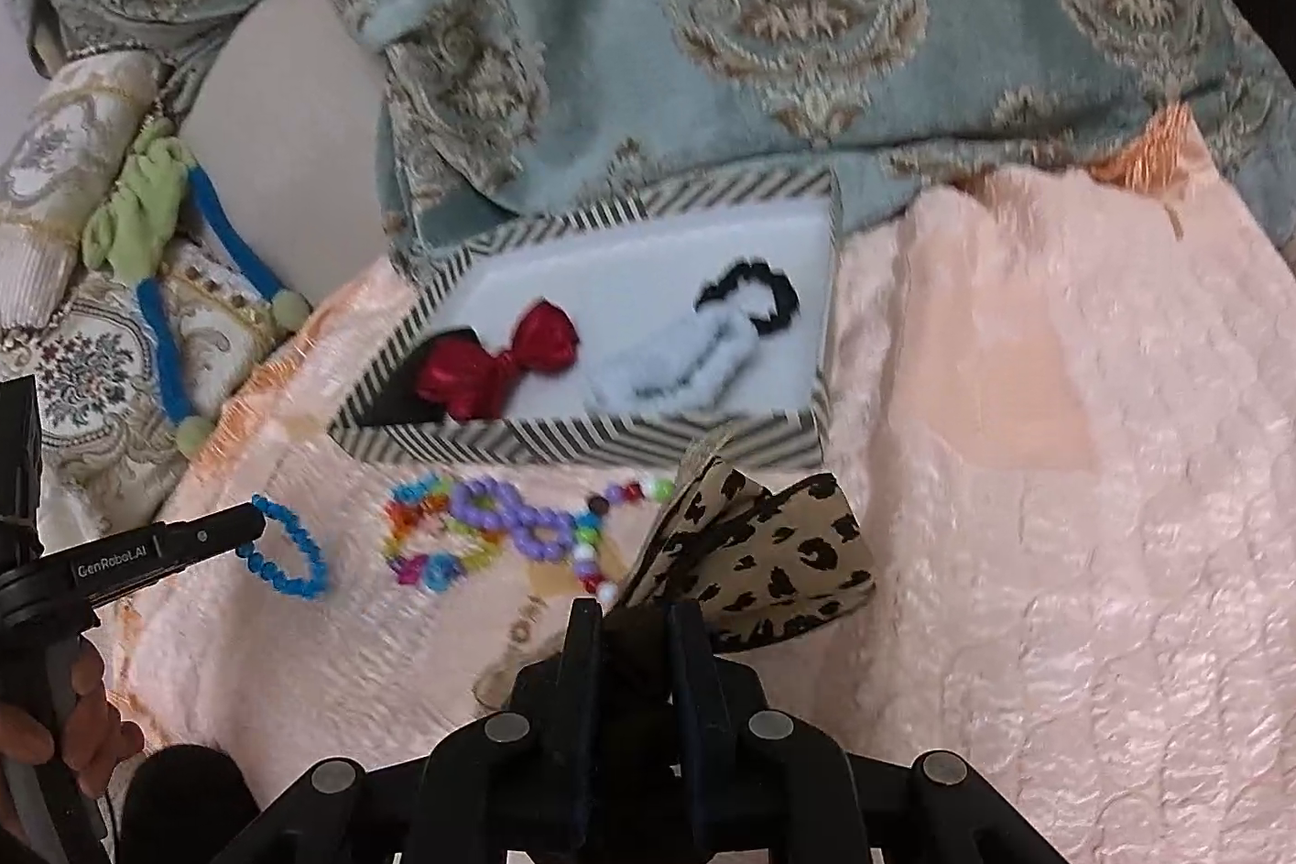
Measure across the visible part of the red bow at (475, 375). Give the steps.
Real size ≈ 11.1 cm
Edges: (420, 397), (577, 336)
Size in the image = sqrt((577 - 420)^2 + (397 - 336)^2) = 168 px
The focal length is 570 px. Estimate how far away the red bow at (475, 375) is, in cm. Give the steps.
Depth = focal length * real size / size in the image = 570 * 11.1 / 168 = 37.7 cm
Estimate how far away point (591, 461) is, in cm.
28.3
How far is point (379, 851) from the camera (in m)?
0.061
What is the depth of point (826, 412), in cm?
22.7
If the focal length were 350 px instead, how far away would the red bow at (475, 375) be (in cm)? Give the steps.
Depth = focal length * real size / size in the image = 350 * 11.1 / 168 = 23.1 cm
